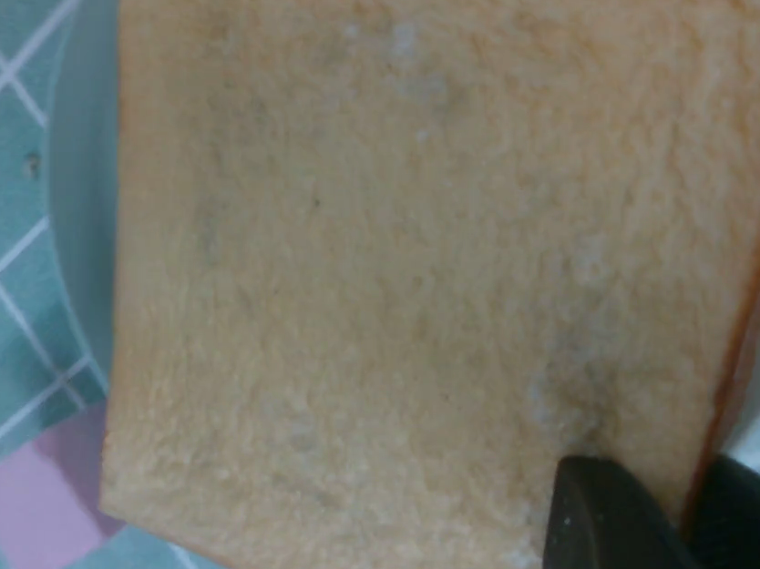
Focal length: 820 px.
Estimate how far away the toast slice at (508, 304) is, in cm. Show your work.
Actual span ≈ 10.3 cm
Endpoints: (114, 304), (757, 304)
Apparent span = 757 - 114 = 643 px
Depth = focal length * actual span / apparent span = 820 * 10.3 / 643 = 13.1 cm
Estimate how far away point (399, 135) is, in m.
0.123
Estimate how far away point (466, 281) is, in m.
0.124
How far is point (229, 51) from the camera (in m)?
0.130
